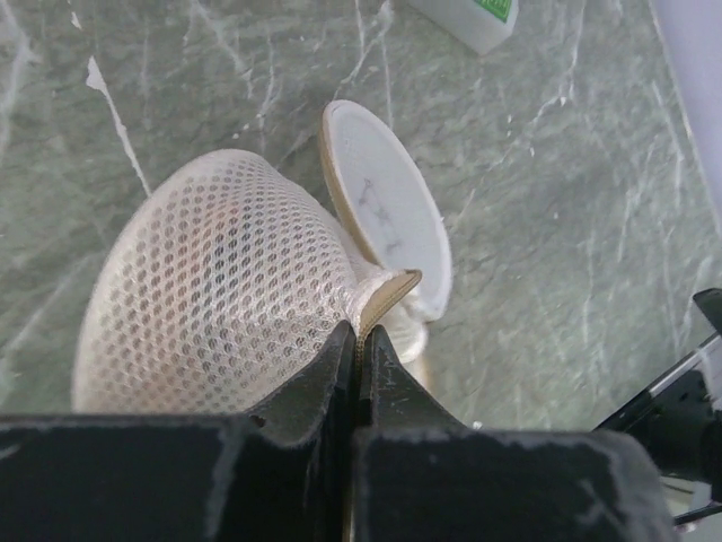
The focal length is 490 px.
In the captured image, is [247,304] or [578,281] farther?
[578,281]

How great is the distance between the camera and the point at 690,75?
58.3cm

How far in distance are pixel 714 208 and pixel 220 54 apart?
595mm

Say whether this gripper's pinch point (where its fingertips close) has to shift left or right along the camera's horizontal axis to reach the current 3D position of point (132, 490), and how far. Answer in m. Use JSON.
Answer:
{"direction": "left", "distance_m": 0.016}

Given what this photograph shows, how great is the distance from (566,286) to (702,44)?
0.38m

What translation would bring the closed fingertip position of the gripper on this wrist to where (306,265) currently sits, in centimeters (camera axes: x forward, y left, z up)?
(3.3, 2.1, 2.0)

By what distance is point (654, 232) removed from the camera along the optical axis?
1.744ft

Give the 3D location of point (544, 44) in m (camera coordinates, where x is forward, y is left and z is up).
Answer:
(0.482, -0.186, 0.229)

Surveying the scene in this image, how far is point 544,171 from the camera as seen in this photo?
0.47m

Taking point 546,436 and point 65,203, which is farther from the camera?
point 65,203

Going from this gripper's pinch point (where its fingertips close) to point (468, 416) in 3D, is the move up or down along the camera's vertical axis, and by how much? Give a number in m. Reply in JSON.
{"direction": "down", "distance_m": 0.106}

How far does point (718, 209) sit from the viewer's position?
58.7 cm

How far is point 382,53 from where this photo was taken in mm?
406

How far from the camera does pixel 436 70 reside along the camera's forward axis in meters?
0.43

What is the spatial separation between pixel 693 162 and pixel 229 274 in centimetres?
61.2

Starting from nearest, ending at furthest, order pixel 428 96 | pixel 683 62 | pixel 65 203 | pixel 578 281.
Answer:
pixel 65 203
pixel 428 96
pixel 578 281
pixel 683 62

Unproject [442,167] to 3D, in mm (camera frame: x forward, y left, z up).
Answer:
(421, -72, 90)

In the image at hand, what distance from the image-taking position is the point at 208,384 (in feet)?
0.60

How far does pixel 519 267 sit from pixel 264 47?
28.5cm

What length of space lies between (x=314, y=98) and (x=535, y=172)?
22.6 cm

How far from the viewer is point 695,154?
0.57 m

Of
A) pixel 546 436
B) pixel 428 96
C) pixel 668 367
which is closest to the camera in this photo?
pixel 546 436

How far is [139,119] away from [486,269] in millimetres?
296

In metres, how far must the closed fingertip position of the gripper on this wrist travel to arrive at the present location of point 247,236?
0.07

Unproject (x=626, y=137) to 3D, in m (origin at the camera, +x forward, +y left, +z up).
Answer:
(0.523, -0.295, 0.148)

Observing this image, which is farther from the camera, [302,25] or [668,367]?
[668,367]

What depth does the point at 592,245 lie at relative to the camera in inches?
19.24
